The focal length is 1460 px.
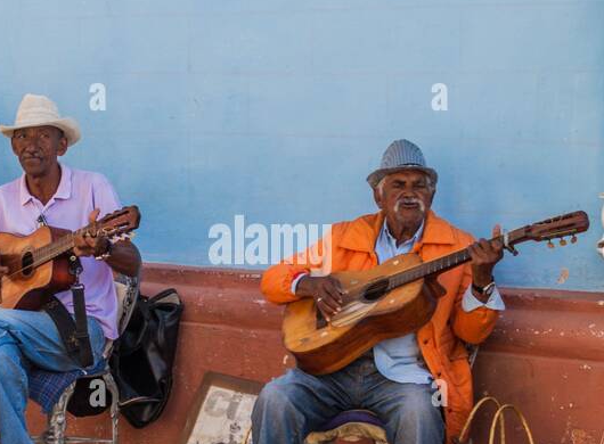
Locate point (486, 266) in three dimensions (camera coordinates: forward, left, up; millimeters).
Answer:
(4399, -554, -136)

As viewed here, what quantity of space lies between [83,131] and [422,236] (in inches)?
74.1

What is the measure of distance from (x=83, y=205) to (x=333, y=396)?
4.57 feet

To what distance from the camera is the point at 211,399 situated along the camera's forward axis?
545 cm

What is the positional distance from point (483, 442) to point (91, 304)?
1531 millimetres

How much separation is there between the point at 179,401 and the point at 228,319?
16.1 inches

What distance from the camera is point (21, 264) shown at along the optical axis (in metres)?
5.27

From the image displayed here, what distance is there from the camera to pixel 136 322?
5.53 m

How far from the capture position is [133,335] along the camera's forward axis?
18.1 ft

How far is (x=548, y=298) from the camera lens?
4.77m

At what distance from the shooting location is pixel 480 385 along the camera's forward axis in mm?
4867

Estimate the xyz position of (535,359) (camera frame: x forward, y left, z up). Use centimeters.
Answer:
(475, -76, -45)

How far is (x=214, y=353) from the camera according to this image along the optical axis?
18.2ft

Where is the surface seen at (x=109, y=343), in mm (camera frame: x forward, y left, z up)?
(5387, 714, -451)

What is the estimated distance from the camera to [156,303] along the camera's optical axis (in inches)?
219

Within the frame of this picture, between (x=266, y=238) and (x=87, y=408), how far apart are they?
0.93m

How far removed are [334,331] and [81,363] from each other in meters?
1.16

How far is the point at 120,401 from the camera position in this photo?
550cm
